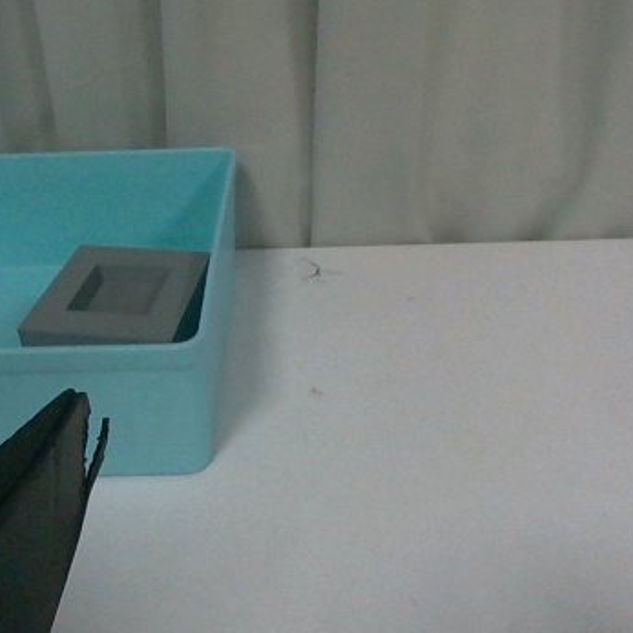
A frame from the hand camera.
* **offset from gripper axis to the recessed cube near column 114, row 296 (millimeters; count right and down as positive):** (-122, 191)
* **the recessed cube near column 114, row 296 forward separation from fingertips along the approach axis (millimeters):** 295
